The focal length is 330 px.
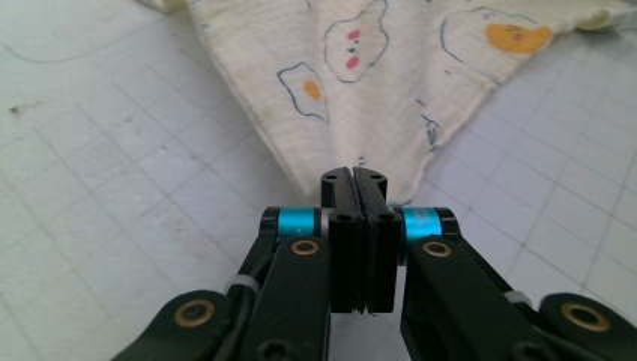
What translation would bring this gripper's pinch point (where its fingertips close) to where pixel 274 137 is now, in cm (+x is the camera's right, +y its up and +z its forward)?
(-2.7, 2.4, 1.4)

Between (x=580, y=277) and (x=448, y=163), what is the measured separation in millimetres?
66

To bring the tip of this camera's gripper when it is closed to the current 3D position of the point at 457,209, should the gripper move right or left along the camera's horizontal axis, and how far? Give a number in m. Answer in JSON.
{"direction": "right", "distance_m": 0.049}

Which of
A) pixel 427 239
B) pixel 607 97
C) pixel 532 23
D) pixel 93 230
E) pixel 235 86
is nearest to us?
pixel 427 239

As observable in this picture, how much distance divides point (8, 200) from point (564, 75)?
282 mm

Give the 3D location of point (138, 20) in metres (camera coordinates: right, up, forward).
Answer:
(-0.108, 0.097, 0.195)

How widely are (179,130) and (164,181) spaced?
28 mm

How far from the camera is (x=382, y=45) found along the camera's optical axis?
17.6cm

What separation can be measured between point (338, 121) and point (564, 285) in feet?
0.358

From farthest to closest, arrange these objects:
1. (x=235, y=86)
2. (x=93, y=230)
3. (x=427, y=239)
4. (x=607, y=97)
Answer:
(x=607, y=97) > (x=235, y=86) > (x=93, y=230) > (x=427, y=239)

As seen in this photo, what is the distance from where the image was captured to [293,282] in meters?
0.060

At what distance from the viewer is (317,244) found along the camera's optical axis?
72mm

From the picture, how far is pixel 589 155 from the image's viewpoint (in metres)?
0.157

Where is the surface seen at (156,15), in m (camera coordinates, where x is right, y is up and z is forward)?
(-0.099, 0.101, 0.198)

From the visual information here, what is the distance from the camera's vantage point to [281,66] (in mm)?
156

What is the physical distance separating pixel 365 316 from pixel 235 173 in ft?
0.255

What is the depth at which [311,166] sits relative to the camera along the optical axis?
12.2cm

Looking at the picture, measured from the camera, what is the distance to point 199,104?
16.1cm

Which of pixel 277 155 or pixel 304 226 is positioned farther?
pixel 277 155

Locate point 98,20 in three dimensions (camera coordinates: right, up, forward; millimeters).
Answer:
(-131, 95, 193)

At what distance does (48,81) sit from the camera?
164mm

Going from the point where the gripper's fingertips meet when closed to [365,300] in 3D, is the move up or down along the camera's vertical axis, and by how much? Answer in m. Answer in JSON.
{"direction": "down", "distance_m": 0.022}

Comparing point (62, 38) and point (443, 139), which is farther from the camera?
point (62, 38)

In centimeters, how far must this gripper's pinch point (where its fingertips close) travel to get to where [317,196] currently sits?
1.1

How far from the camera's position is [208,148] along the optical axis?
0.147 m

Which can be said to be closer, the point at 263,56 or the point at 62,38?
the point at 263,56

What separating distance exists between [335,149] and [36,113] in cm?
14.3
